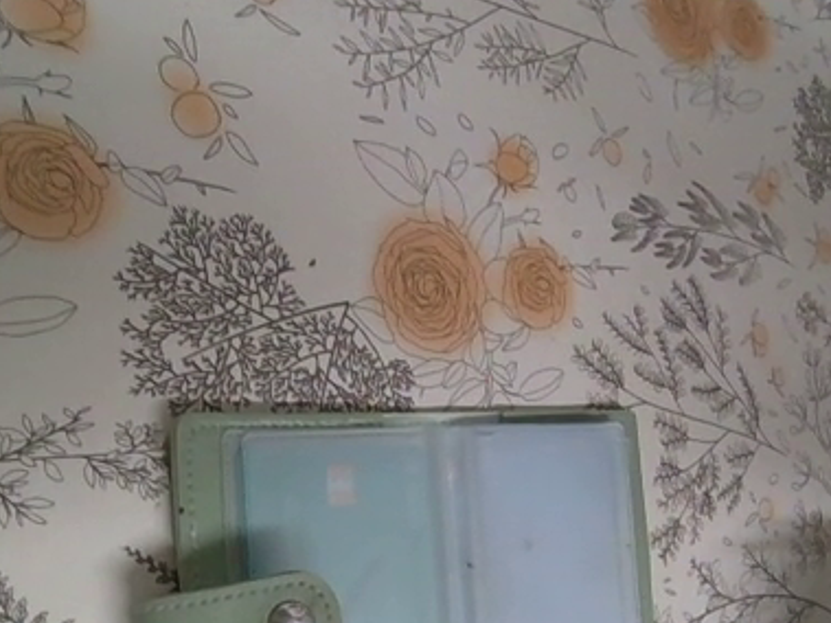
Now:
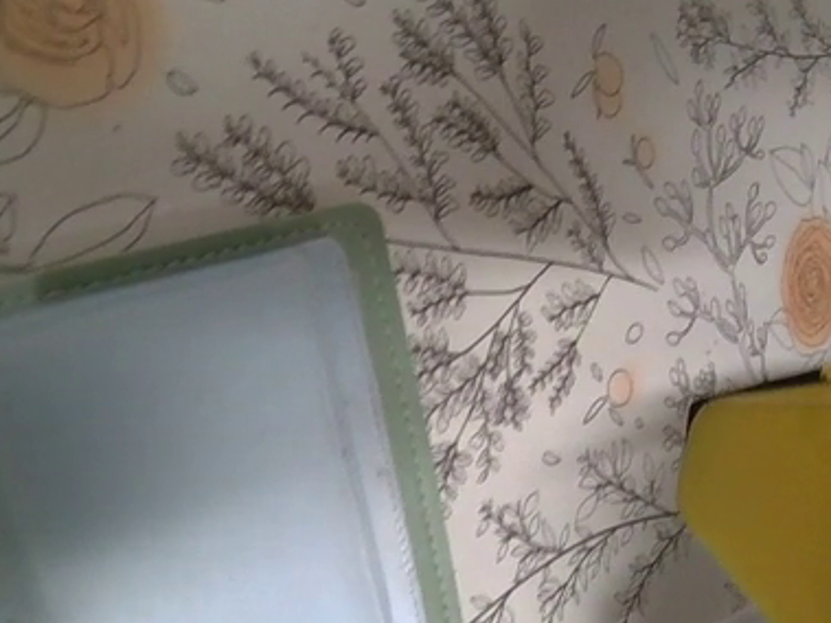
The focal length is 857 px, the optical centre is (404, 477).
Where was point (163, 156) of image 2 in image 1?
[568, 353]
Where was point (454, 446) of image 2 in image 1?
[678, 520]
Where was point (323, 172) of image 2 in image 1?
[628, 368]
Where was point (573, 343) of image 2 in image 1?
[740, 477]
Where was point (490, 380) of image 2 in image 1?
[697, 488]
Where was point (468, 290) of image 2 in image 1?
[688, 437]
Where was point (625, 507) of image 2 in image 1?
[768, 584]
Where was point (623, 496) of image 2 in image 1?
[767, 577]
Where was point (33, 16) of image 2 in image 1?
[530, 292]
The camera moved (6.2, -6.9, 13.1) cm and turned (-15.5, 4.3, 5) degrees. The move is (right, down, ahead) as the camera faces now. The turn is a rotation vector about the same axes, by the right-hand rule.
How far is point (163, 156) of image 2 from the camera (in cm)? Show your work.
In image 1: (568, 353)
Lens distortion: small
Corrected for the turn = (568, 353) rotated by (15.5, -4.3, -5) degrees = (490, 91)
Shift in x = 490 - 163 = 327 px
Pixels from centre = 490 - 404 = 86 px
Depth = (focal length * move right - pixels from centre * move ahead) / shift = (857 * 6.2 - 86 * 13.1) / 327 = (5313.4 - 1126.6) / 327 = 4186.8 / 327 = 12.8 cm
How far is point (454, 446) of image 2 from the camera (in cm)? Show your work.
In image 1: (678, 520)
Lens distortion: small
Corrected for the turn = (678, 520) rotated by (15.5, -4.3, -5) degrees = (607, 265)
Shift in y = 265 - 446 = -181 px
Pixels from centre = 265 - 477 = -212 px
Depth = (focal length * move down - pixels from centre * move ahead) / shift = (857 * (-6.9) - (-212) * 13.1) / (-181) = (-5913.3 - (-2777.2)) / (-181) = -3136.1 / (-181) = 17.3 cm
